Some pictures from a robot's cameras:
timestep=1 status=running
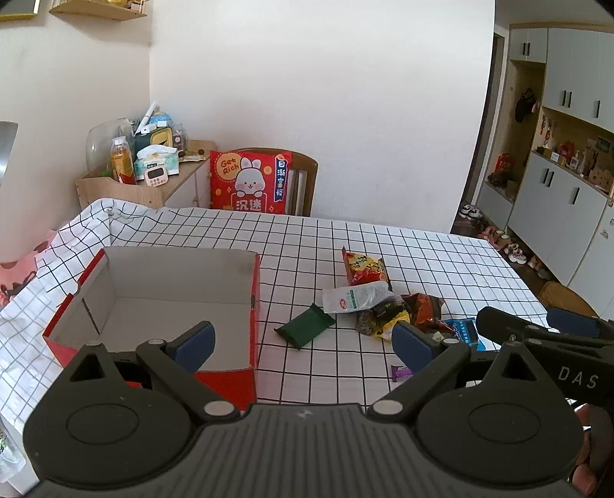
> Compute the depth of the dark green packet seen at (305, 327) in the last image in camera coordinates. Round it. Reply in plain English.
The camera is separated from the dark green packet seen at (305, 327) in the last image by 45cm.
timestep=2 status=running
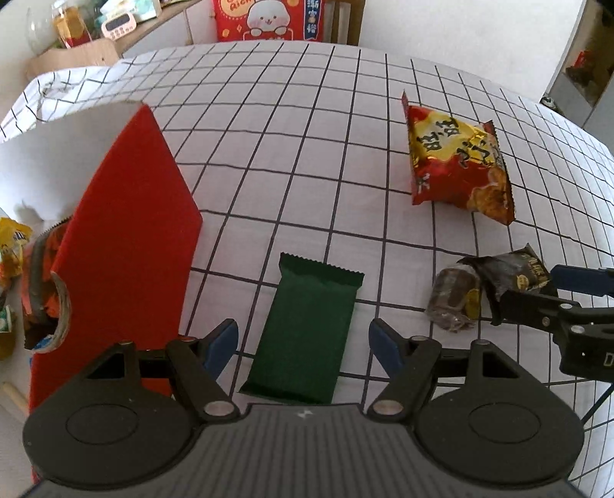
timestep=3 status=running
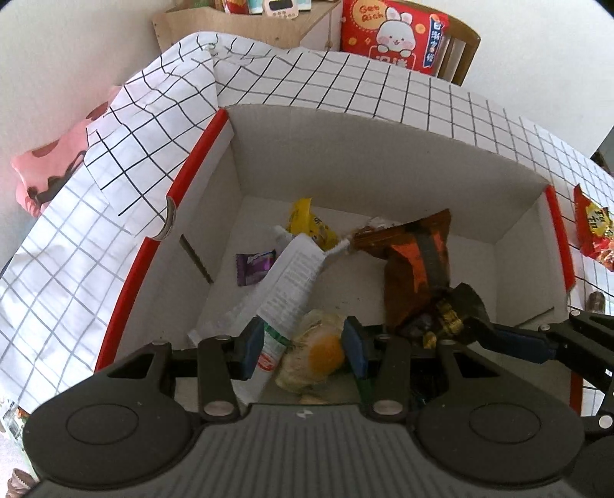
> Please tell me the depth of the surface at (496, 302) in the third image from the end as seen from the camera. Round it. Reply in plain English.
The z-distance from the camera to the surface at (496, 302) in the third image from the end is 54cm.
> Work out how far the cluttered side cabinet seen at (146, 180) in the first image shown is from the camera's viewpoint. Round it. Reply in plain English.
From the lens, the cluttered side cabinet seen at (146, 180) in the first image shown is about 78cm away.
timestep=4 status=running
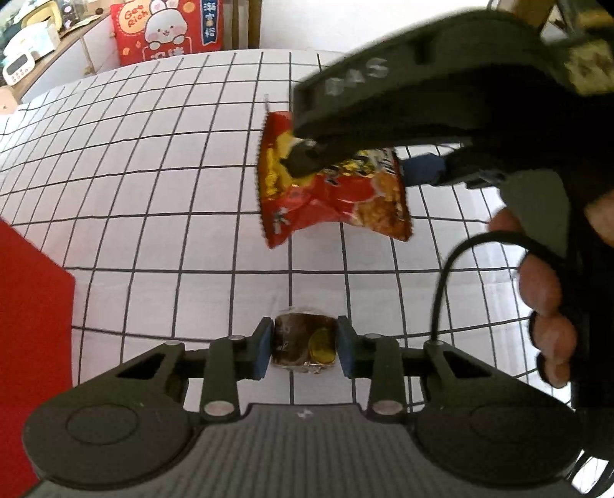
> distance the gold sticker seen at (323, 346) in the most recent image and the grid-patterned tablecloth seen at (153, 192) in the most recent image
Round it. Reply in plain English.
The distance separating the gold sticker seen at (323, 346) in the most recent image and the grid-patterned tablecloth seen at (153, 192) in the most recent image is roughly 18cm.
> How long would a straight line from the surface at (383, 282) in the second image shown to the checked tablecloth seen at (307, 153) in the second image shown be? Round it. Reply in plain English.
From the surface at (383, 282) in the second image shown to the checked tablecloth seen at (307, 153) in the second image shown it is 13cm.
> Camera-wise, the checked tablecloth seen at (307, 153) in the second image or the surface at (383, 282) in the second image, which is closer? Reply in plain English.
Looking at the checked tablecloth seen at (307, 153) in the second image and the surface at (383, 282) in the second image, what sits nearer the lens is the surface at (383, 282) in the second image.
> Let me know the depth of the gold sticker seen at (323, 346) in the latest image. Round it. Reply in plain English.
The range from the camera to the gold sticker seen at (323, 346) in the latest image is 13cm.
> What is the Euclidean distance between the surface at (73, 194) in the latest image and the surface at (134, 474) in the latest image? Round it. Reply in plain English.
Measured in 3D, the distance from the surface at (73, 194) in the latest image to the surface at (134, 474) in the latest image is 27cm.
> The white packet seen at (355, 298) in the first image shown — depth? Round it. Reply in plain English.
The estimated depth of the white packet seen at (355, 298) in the first image shown from the camera is 46cm.
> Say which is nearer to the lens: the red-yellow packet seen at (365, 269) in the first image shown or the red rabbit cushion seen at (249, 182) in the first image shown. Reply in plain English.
Of the red-yellow packet seen at (365, 269) in the first image shown and the red rabbit cushion seen at (249, 182) in the first image shown, the shallower in depth is the red-yellow packet.
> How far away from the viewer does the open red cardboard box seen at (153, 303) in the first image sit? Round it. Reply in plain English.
The camera is separated from the open red cardboard box seen at (153, 303) in the first image by 45cm.
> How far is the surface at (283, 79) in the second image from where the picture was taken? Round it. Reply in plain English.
Relative to the camera, the surface at (283, 79) in the second image sits at a depth of 29cm.
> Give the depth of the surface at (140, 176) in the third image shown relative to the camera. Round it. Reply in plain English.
The z-distance from the camera to the surface at (140, 176) in the third image shown is 29cm.
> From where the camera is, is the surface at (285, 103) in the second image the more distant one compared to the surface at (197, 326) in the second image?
Yes
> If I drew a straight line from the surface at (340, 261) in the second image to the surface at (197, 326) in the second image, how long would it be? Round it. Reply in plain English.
The distance of the surface at (340, 261) in the second image from the surface at (197, 326) in the second image is about 10cm.
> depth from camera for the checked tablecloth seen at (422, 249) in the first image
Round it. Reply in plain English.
The checked tablecloth seen at (422, 249) in the first image has a depth from the camera of 69cm.
